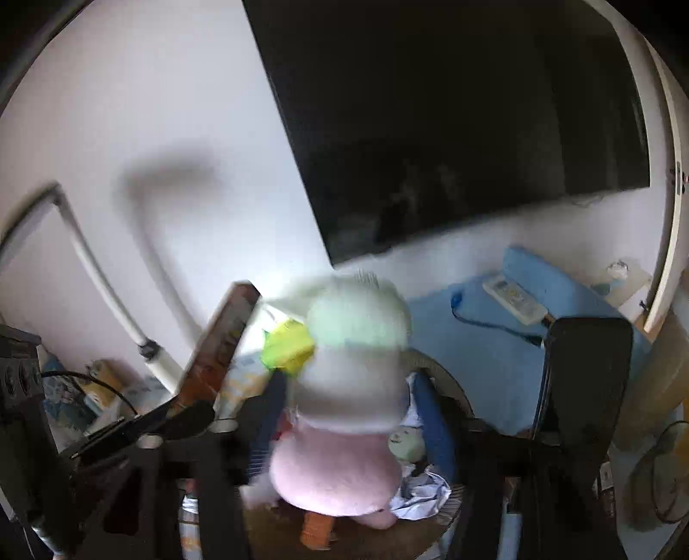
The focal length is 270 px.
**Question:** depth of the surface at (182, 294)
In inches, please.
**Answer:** 14.2

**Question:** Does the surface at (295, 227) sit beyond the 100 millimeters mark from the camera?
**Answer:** yes

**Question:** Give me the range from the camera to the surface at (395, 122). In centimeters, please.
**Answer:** 20.2

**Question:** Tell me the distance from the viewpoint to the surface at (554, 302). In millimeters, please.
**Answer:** 311

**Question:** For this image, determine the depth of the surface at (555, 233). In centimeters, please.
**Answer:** 35.5

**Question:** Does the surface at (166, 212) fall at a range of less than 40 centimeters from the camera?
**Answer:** yes

